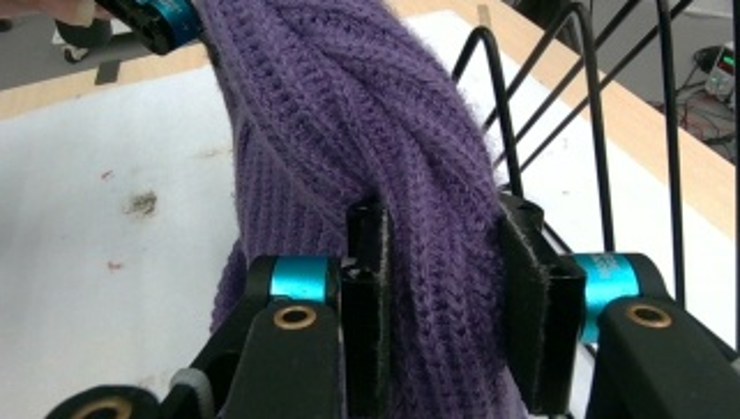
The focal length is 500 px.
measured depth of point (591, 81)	5.8 inches.
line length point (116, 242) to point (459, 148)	12.0 inches.
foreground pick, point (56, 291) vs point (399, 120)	Point (399, 120).
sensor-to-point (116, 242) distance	13.3 inches.
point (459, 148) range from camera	3.9 inches.
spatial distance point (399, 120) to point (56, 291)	11.8 inches.
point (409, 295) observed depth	3.4 inches.
